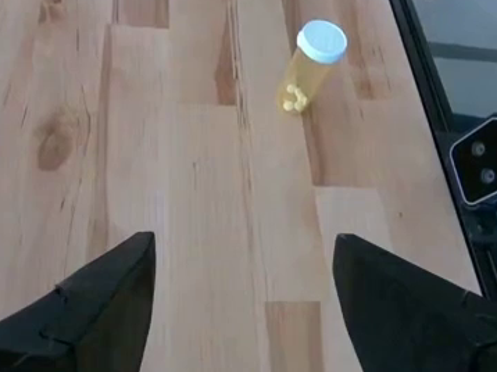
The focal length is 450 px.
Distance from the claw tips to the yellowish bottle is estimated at 0.178 m.
